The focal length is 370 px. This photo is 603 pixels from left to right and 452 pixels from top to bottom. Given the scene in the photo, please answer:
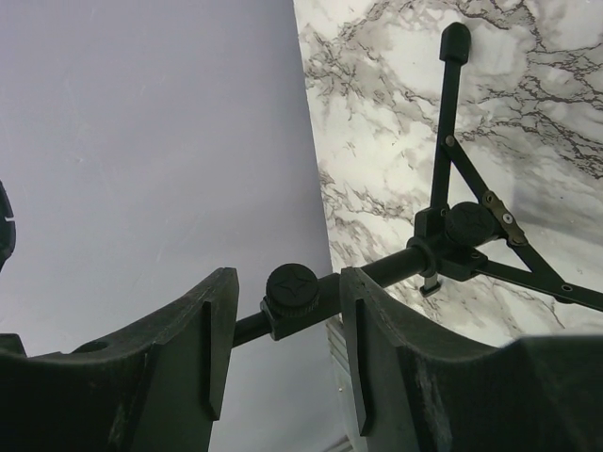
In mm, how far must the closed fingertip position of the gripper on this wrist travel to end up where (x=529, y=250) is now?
120

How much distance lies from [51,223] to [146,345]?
0.404m

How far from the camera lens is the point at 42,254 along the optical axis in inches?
15.84

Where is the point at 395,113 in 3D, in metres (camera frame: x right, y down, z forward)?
(0.071, -0.090, 0.288)

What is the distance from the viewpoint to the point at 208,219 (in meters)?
0.466

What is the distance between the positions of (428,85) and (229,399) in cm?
52.9

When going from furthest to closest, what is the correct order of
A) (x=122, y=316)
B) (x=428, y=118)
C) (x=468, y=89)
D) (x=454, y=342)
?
(x=122, y=316), (x=428, y=118), (x=468, y=89), (x=454, y=342)

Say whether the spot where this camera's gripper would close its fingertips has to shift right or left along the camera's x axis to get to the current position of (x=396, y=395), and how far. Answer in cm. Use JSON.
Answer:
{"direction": "right", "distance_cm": 2.2}

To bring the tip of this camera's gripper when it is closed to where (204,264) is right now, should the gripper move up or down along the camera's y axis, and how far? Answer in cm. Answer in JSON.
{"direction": "down", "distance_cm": 2.7}

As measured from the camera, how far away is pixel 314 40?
36.8 centimetres

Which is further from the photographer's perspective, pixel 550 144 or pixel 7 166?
pixel 7 166

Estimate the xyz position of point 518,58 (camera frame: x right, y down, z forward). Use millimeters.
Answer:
(109, -86, 186)

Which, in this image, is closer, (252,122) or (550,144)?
(550,144)

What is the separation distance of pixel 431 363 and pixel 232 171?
433 millimetres

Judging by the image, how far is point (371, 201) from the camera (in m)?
0.363

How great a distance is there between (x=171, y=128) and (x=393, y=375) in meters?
0.410

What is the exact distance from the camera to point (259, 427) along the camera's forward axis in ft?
2.034

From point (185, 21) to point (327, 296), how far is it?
362 millimetres

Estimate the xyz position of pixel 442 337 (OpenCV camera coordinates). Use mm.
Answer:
(29, 23, 76)

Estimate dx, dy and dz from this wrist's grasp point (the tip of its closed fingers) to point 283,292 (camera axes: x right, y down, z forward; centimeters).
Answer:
(-0.3, 0.7, 0.4)

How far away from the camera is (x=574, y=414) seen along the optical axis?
0.029 metres

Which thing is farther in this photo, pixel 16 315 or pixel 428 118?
pixel 16 315

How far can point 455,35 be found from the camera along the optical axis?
0.203 m

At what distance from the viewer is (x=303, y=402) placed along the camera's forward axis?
2.113 feet

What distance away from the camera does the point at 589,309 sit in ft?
0.632

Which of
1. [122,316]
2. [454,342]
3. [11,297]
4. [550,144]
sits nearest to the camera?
[454,342]

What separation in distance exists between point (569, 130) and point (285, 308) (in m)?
0.158
